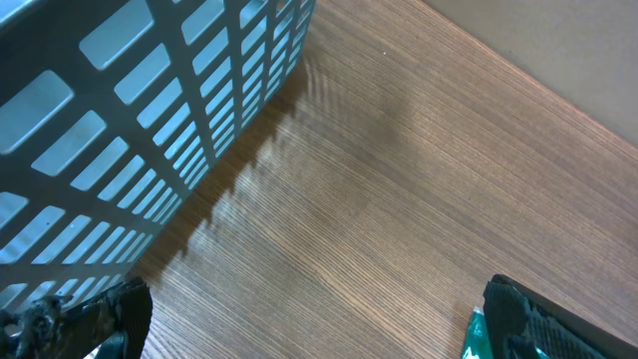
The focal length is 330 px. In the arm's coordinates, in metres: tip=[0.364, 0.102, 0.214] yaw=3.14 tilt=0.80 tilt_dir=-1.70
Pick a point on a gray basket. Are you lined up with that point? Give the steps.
Gray basket: at (141, 79)
Where the gripper would land if it went straight down: (288, 292)
Gap right in the picture ≈ -0.069 m
Gap up in the picture ≈ 0.079 m
Picture right, in the arm's axes = (cos(yaw), sin(yaw)) = (cos(3.14), sin(3.14)) = (-1.000, 0.002)
Picture up, in the arm's axes = (-sin(yaw), cos(yaw)) = (-0.002, -1.000)
Move = gap right × picture right + gap up × picture up = -0.069 × (-1.000, 0.002) + 0.079 × (-0.002, -1.000) = (0.069, -0.079) m
Goal = tip + move = (0.364, 0.102) + (0.069, -0.079) = (0.433, 0.023) m
Length of the move = √(0.069² + (-0.079)²) = 0.105 m
Lined up (within 0.02 m)? 0.105 ≥ 0.02, so no
